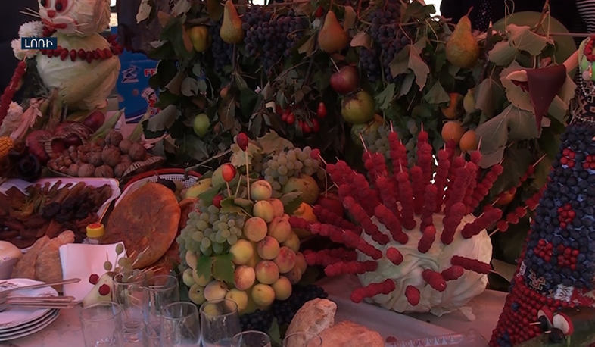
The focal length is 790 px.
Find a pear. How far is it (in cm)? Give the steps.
Pixel: (462, 45)
Opposite edges: (462, 67), (463, 16)
Apparent size = √((463 - 462)² + (67 - 16)²) = 51 px
Actual size ≈ 9.6 cm
Depth = focal length × actual size / apparent size = 790 × 9.6 / 51 = 148.7 cm
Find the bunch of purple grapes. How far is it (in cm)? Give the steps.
Pixel: (272, 35)
Opposite edges: (244, 40), (307, 28)
Apparent size = √((307 - 244)² + (40 - 28)²) = 64 px
Actual size ≈ 14.4 cm
Depth = focal length × actual size / apparent size = 790 × 14.4 / 64 = 177.8 cm
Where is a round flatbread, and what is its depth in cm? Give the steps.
Pixel: (144, 223)
Opposite edges: (128, 255), (165, 186)
Apparent size = √((165 - 128)² + (255 - 186)²) = 78 px
Actual size ≈ 16.8 cm
Depth = focal length × actual size / apparent size = 790 × 16.8 / 78 = 170.2 cm
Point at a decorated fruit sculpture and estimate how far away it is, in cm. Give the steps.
Pixel: (410, 229)
Opposite edges: (292, 225), (496, 220)
Apparent size = √((496 - 292)² + (225 - 220)²) = 204 px
Actual size ≈ 35.6 cm
Depth = focal length × actual size / apparent size = 790 × 35.6 / 204 = 137.9 cm
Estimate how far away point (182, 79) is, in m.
1.990
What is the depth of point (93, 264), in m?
1.628
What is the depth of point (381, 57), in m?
1.603
